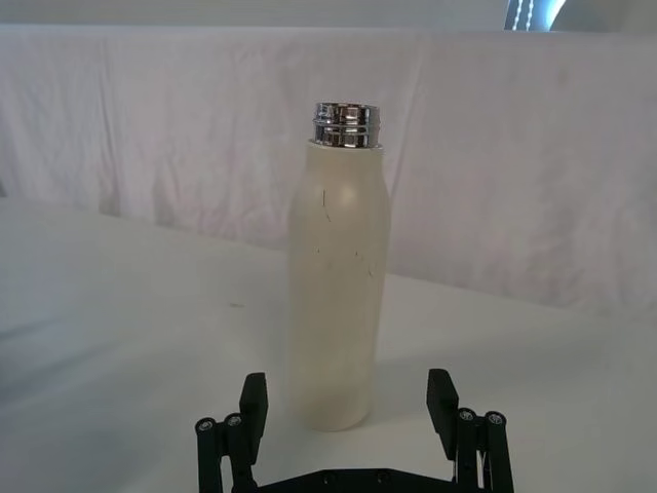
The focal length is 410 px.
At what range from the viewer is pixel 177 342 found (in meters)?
0.393

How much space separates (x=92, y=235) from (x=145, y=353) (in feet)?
1.202

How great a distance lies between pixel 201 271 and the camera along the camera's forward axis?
0.548 m

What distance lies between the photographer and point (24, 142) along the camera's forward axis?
2.654ft

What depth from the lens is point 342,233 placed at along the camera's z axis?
0.228 meters

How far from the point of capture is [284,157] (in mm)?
622

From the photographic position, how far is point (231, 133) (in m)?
0.641

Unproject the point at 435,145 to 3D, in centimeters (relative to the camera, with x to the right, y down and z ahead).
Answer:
(13.9, -14.4, 54.1)

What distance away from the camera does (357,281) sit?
0.792 ft

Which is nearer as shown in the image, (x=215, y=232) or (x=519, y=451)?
(x=519, y=451)

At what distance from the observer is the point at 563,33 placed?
1.529 feet

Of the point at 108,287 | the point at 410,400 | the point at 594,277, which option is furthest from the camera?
the point at 594,277

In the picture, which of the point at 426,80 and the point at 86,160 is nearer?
the point at 426,80

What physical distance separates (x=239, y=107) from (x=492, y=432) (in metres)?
0.593

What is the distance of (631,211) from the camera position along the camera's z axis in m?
0.493

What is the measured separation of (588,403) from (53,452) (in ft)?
1.365

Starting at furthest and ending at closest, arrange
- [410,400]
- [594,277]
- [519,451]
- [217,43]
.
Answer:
[217,43]
[594,277]
[410,400]
[519,451]

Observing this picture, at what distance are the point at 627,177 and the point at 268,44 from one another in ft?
1.651

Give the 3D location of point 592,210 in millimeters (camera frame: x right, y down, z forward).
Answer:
(330, -54, 507)

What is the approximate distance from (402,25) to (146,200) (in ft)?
1.821

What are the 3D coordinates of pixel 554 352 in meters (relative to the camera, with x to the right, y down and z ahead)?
(0.229, 0.103, 0.413)

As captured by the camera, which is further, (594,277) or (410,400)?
(594,277)

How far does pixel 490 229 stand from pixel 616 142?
17.5cm
